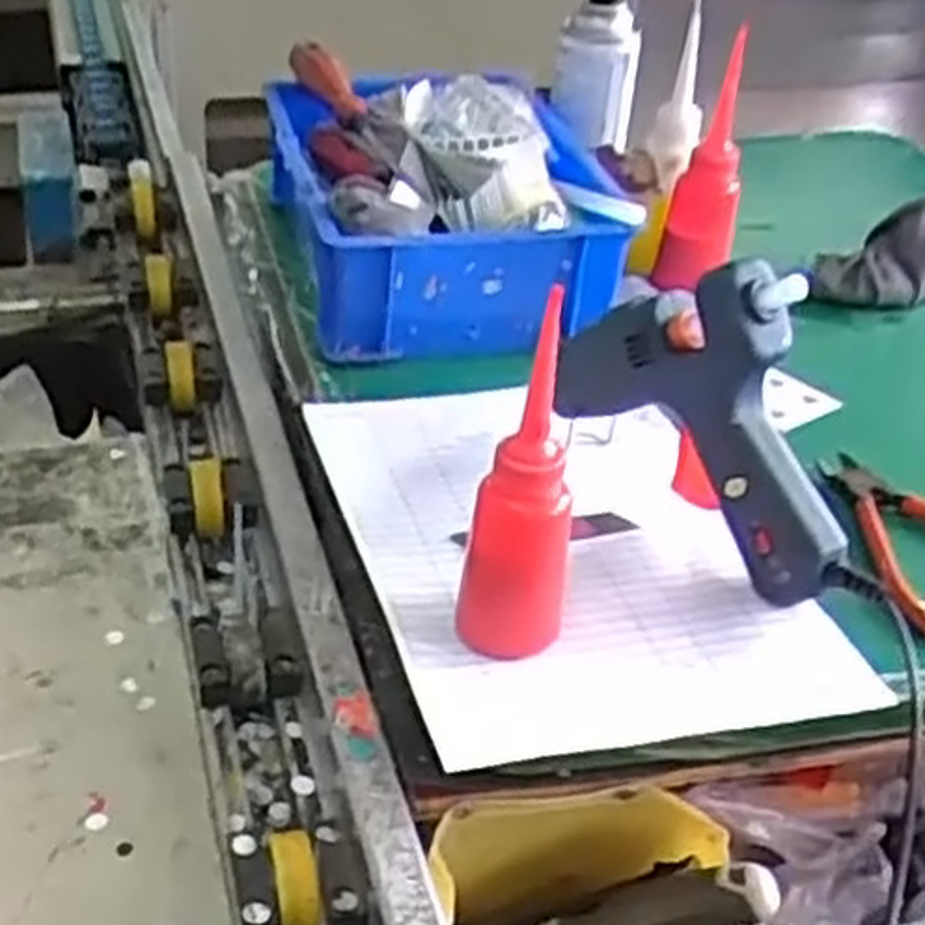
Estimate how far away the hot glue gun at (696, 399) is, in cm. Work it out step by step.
Edges: (765, 261), (767, 602)
Physical span ~ 16.6 cm
Span in pixels = sqrt((767 - 765)**2 + (602 - 261)**2) = 341 px
Focal length ~ 1260 px
Distance = focal length * physical span / span in pixels = 1260 * 16.6 / 341 = 61.3 cm
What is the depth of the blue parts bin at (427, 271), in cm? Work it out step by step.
Edges: (292, 226), (632, 228)
Physical span ~ 23.4 cm
Span in pixels = sqrt((632 - 292)**2 + (228 - 226)**2) = 340 px
Distance = focal length * physical span / span in pixels = 1260 * 23.4 / 340 = 86.7 cm
